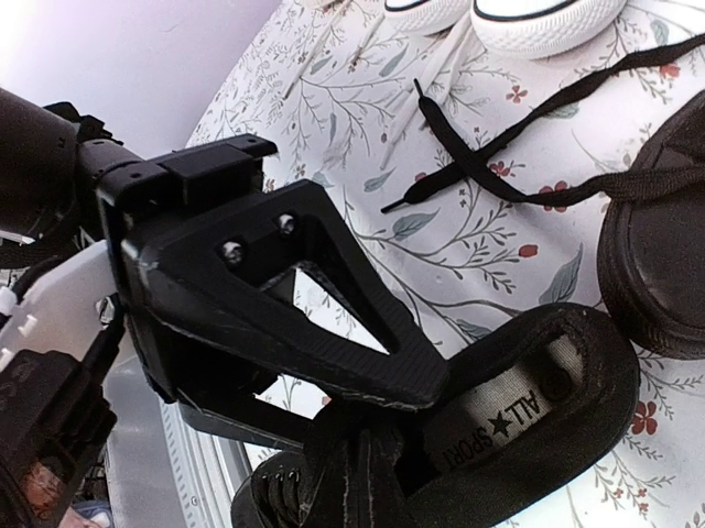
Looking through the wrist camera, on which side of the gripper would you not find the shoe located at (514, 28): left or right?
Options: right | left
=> left
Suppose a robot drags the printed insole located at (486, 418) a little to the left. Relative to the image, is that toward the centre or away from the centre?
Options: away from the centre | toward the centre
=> toward the centre
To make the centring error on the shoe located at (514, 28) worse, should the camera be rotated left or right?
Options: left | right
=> left
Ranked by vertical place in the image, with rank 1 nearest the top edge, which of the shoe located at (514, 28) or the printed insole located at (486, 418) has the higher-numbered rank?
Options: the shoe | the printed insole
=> the printed insole
